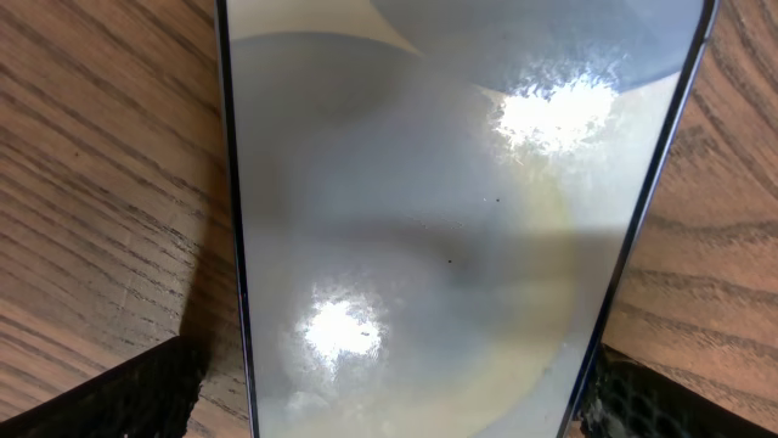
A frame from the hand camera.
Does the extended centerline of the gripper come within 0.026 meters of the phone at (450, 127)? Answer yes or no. No
